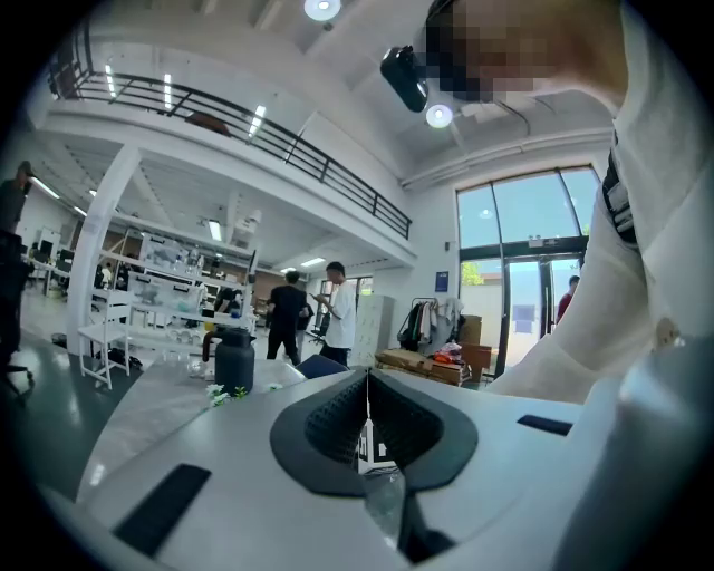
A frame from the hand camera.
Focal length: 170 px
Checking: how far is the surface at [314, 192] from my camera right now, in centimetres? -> Roughly 231.7 cm
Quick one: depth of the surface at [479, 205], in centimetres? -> Roughly 358.7 cm
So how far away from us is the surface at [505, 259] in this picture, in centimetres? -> Roughly 299.1 cm
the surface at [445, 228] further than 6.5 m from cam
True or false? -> False
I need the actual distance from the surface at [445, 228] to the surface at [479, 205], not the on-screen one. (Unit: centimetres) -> Roughly 109.8 cm
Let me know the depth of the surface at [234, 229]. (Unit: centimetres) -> Roughly 176.4 cm
